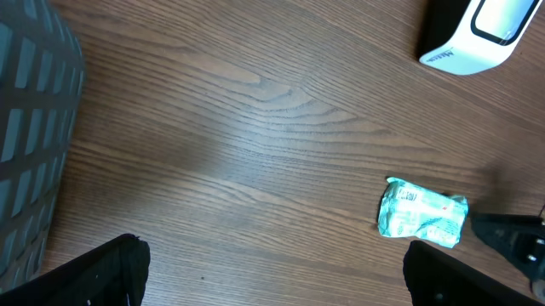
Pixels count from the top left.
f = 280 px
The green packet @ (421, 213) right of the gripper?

Yes

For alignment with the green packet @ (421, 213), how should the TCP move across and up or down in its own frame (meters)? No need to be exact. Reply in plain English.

In the end effector's frame, pointing the fingers straight at the green packet @ (421, 213) calls for a shift of 0.20 meters to the right and 0.16 meters down.

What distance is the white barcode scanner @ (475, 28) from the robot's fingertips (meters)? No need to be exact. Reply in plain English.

Straight-line range from the fingertips to the white barcode scanner @ (475, 28): 0.35 meters.

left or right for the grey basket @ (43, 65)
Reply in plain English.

The side of the gripper that the grey basket @ (43, 65) is on is the left.

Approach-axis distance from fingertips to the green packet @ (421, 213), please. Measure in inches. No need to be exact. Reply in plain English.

The forward distance from the fingertips along the approach axis to the green packet @ (421, 213) is 9 inches.

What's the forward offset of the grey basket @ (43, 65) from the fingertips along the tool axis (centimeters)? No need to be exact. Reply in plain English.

The remaining forward travel before the fingers are even with the grey basket @ (43, 65) is 9 centimeters.

